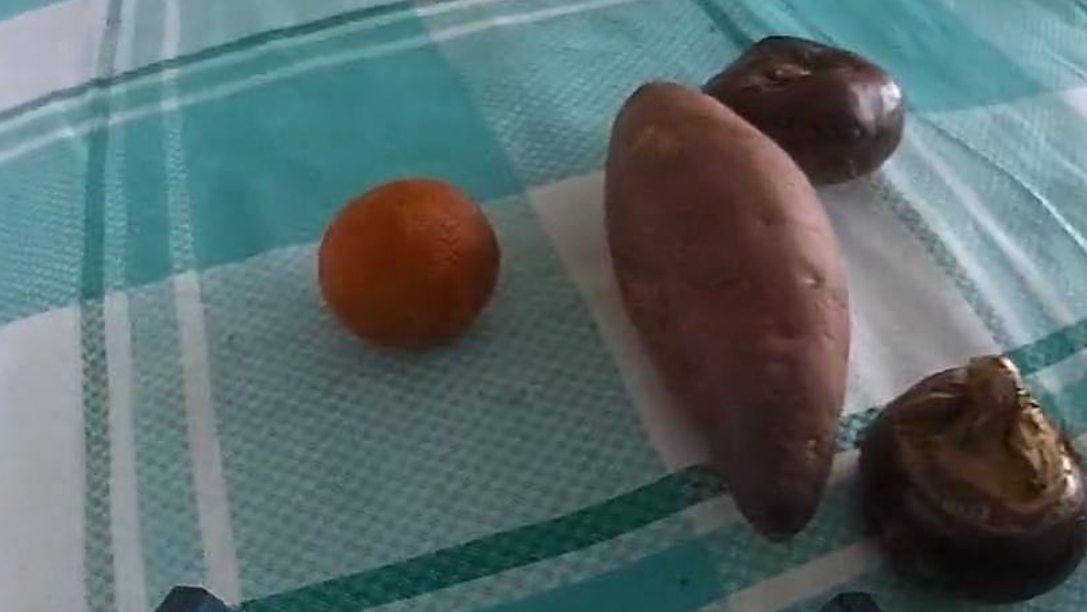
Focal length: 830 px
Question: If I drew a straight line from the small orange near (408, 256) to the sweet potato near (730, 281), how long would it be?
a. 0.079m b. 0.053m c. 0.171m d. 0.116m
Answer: b

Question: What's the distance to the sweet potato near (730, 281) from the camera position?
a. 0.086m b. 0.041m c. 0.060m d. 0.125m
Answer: d

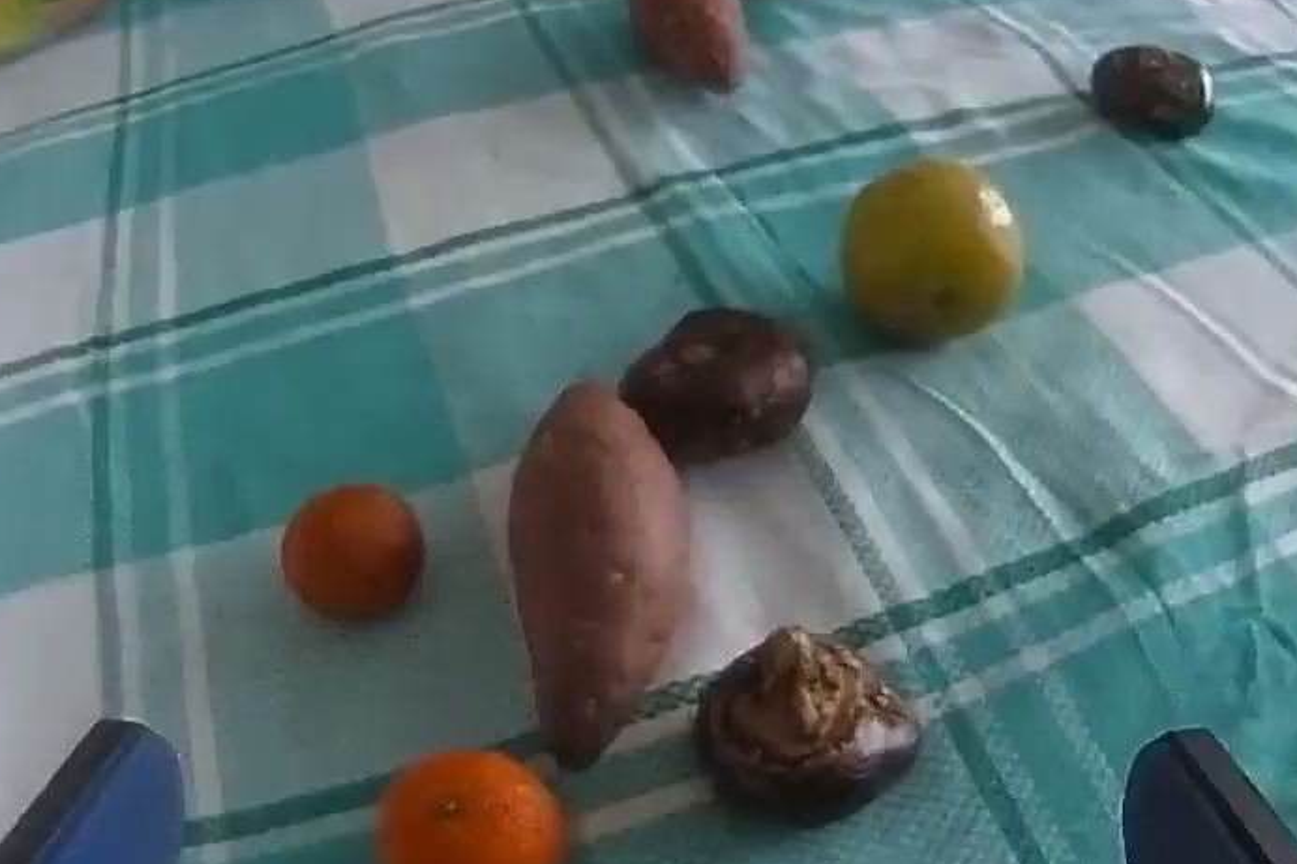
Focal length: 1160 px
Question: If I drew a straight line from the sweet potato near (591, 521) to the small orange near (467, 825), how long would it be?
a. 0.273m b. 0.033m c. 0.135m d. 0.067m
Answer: d

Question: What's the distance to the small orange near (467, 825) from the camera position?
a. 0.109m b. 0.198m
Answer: b

